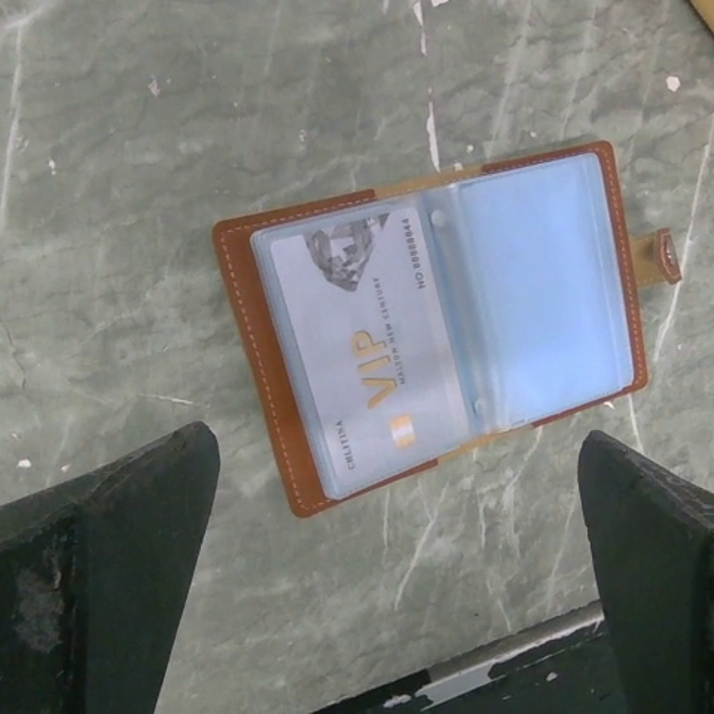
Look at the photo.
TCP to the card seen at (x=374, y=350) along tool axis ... 6.2 cm.
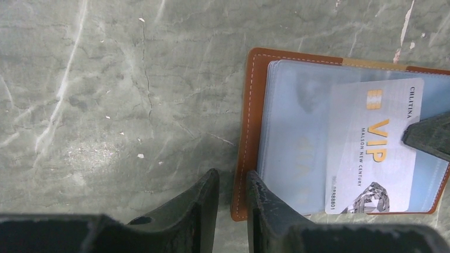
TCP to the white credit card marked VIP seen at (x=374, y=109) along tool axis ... 3.2 cm.
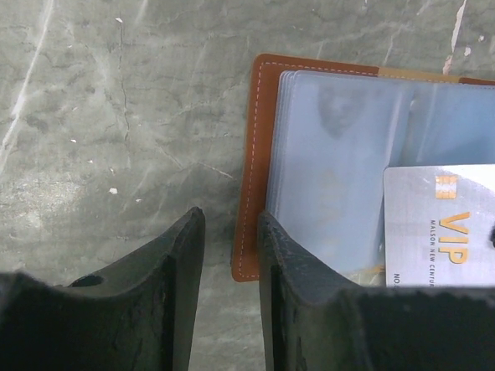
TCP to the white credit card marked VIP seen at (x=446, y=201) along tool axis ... 1.4 cm.
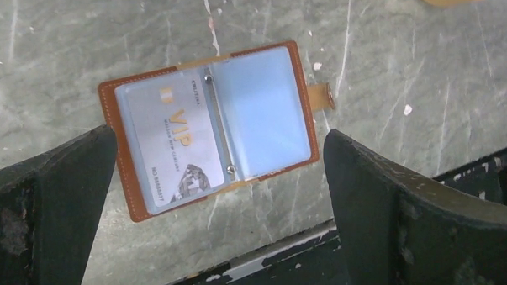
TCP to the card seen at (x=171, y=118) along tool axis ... 6.8 cm.
